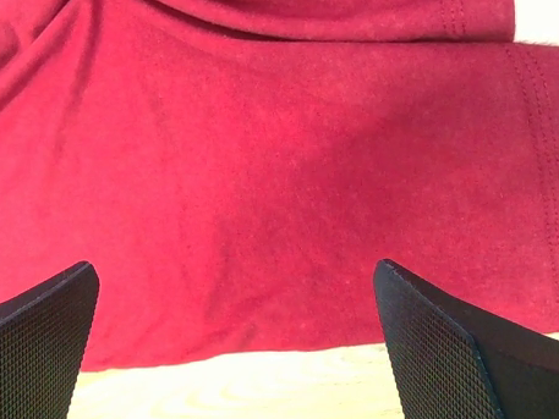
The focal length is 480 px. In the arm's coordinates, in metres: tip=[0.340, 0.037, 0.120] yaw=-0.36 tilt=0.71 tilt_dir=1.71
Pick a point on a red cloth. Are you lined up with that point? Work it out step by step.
Red cloth: pixel (228, 108)
Where the gripper would land, going straight down: (317, 195)
Error right in the image ≈ -0.047 m
Error up in the image ≈ 0.043 m
Image right, in the arm's axes = (cos(yaw), sin(yaw)) = (cos(-0.36), sin(-0.36)) = (0.936, -0.352)
Image up, in the arm's axes = (-sin(yaw), cos(yaw)) = (0.352, 0.936)
Move = error right · image right + error up · image up = -0.047 · (0.936, -0.352) + 0.043 · (0.352, 0.936) = (-0.029, 0.057) m
New position = tip + move = (0.340, 0.037) + (-0.029, 0.057) = (0.311, 0.094) m
Distance to move = √((-0.029)² + 0.057²) = 0.064 m
Lined up (within 0.02 m)? 0.064 ≥ 0.02, so no
